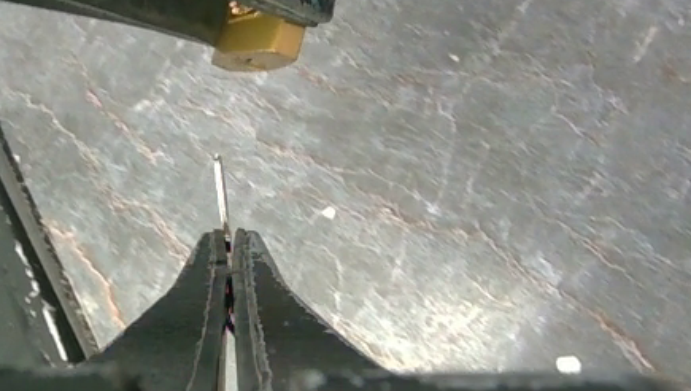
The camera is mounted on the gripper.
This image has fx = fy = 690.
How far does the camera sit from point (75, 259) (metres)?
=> 0.326 m
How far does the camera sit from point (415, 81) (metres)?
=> 0.263 m
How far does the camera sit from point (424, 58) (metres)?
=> 0.264 m
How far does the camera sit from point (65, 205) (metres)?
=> 0.341 m
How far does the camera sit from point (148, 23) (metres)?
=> 0.181 m
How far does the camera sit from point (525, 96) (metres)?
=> 0.242 m
